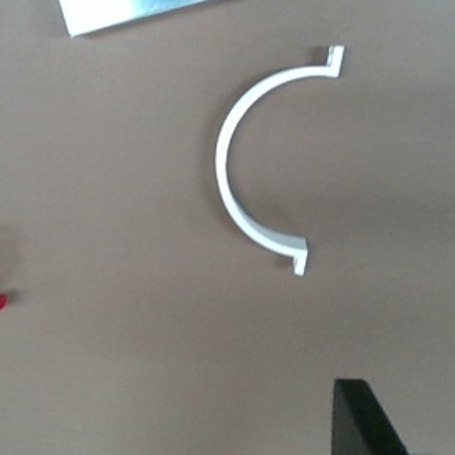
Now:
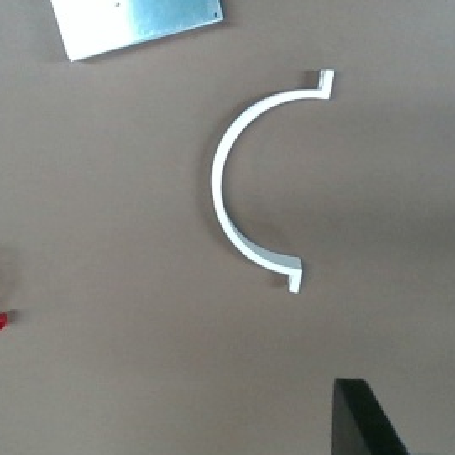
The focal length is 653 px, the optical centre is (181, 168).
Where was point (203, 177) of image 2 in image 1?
[208, 155]
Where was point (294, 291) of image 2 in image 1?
[299, 273]
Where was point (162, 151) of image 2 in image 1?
[165, 130]
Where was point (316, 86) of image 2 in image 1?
[325, 63]
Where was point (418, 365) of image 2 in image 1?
[424, 348]
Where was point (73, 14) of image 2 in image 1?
out of view
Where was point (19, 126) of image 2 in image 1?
[18, 103]
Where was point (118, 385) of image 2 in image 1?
[119, 367]
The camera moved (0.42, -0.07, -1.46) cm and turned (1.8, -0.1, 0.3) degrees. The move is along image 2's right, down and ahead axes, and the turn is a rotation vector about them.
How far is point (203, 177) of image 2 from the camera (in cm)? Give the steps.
Match in image 1: (208, 155)
Lens distortion: small
Without the rotation = (208, 155) rotated by (-1.8, 0.1, -0.3) degrees = (209, 175)
Shift in x = 209 - 203 = 6 px, too small to triangulate
Depth ~ 58.9 cm
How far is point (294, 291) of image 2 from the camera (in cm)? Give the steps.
Match in image 1: (299, 273)
Lens distortion: small
Without the rotation = (299, 273) rotated by (-1.8, 0.1, -0.3) degrees = (301, 294)
Shift in x = 301 - 294 = 7 px, too small to triangulate
Depth ~ 58.7 cm
